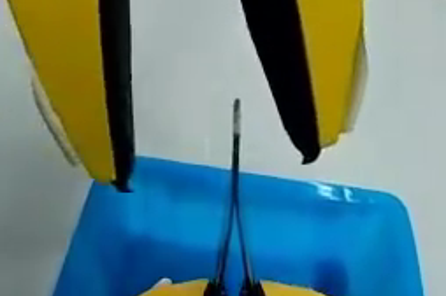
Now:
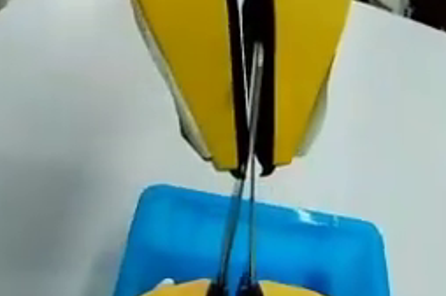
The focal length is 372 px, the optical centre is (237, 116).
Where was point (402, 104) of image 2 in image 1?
[421, 72]
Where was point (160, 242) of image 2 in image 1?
[147, 229]
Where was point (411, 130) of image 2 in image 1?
[433, 98]
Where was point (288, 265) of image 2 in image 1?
[301, 251]
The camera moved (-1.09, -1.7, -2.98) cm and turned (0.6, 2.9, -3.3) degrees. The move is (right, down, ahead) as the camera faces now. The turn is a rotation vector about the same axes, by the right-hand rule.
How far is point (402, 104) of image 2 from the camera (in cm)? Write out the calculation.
Same point in image 1: (421, 72)
Lens distortion: too large to triangulate
Estimated depth ≈ 37.2 cm
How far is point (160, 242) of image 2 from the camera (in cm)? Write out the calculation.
Same point in image 1: (147, 229)
Lens distortion: too large to triangulate
Estimated depth ≈ 18.8 cm
